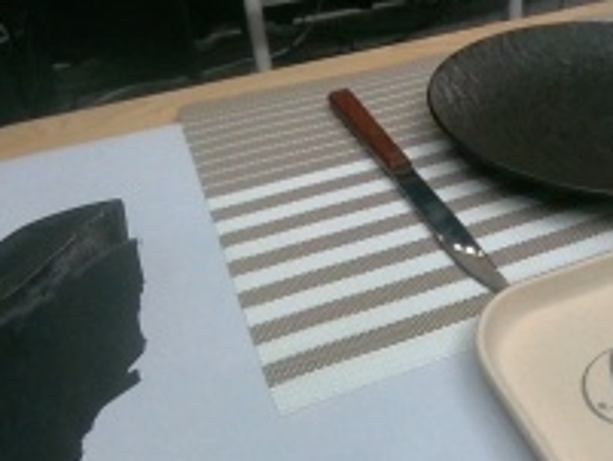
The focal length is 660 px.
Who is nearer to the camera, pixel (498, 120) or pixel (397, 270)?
Closer: pixel (397, 270)
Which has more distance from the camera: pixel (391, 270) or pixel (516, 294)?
Pixel (391, 270) is the more distant one.
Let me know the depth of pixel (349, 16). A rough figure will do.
The camera is 89 in from pixel (349, 16).
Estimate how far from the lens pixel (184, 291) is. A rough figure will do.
Pixel (184, 291) sits about 12 in away.
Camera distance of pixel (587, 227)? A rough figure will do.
It's 12 in away.
